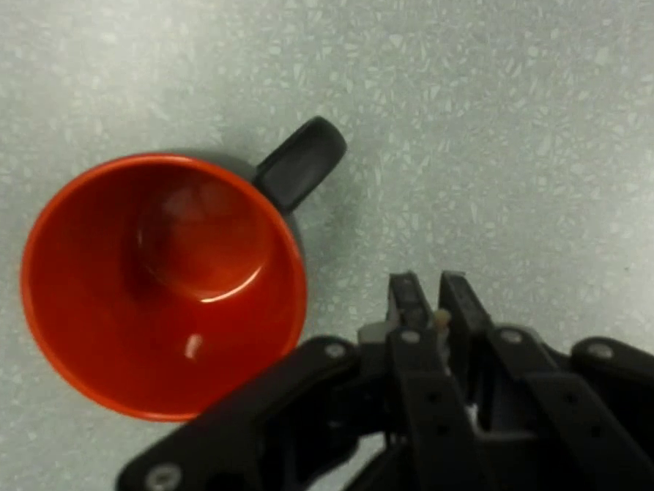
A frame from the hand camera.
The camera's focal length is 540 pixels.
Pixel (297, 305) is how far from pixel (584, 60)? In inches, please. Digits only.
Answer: 6.7
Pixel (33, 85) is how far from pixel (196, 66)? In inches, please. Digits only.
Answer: 2.9
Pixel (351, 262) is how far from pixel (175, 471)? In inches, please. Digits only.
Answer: 7.2
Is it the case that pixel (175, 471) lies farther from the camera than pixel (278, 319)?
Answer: No.
